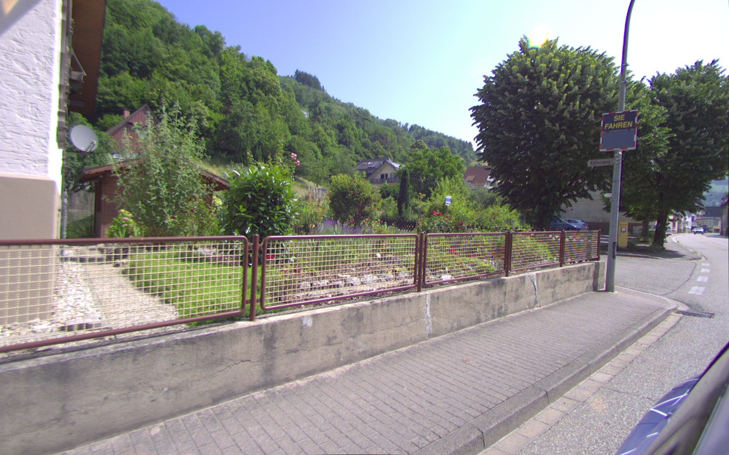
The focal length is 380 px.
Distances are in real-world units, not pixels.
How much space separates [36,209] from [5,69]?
40.3 inches

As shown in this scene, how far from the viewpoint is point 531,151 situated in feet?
55.5

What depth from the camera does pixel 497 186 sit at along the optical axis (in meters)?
20.2

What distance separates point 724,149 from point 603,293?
17.1 meters

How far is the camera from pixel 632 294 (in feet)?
25.8

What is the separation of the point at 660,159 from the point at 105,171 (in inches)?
963

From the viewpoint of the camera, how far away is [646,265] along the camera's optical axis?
13124mm

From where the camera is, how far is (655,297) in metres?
7.73

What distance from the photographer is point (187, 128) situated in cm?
793

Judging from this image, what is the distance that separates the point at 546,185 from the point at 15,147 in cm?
1926

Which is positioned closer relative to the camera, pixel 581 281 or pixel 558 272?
pixel 558 272

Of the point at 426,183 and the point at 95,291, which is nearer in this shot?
the point at 95,291

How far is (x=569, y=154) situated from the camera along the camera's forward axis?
16530 mm

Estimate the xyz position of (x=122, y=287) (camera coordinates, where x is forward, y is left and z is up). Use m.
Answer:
(4.63, 2.92, -0.76)

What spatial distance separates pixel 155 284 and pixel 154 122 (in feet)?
15.8

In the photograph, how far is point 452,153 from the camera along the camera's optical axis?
60.1m

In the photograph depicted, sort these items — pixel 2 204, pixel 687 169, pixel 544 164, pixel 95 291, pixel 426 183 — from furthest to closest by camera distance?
pixel 426 183
pixel 687 169
pixel 544 164
pixel 95 291
pixel 2 204

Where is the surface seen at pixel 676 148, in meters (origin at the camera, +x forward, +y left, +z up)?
(18.63, -15.64, 3.59)

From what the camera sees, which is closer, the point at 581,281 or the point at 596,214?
the point at 581,281

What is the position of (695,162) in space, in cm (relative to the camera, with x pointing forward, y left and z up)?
(1909, -1701, 297)

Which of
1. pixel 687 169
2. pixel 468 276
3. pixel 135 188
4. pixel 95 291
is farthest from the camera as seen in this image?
pixel 687 169

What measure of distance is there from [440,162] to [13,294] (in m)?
58.9

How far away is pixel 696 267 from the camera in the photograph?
13.7 meters
